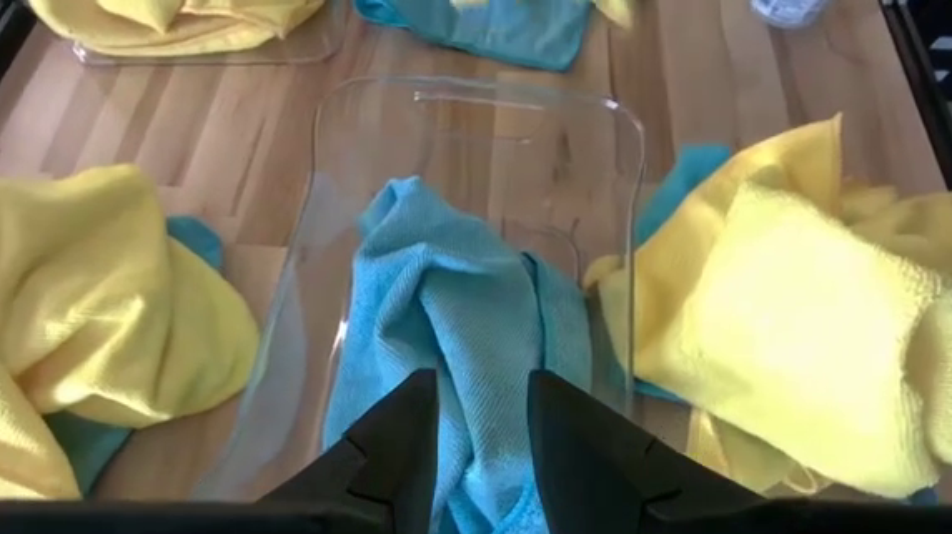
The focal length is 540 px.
For the next grasp on the yellow towel near (x=804, y=273), shift left or shift right?
Answer: Right
Tell me whether the jaws would still fall short of the teal towel near (x=466, y=310) once pushed 20 cm along their axis. Return a boolean.
Answer: False
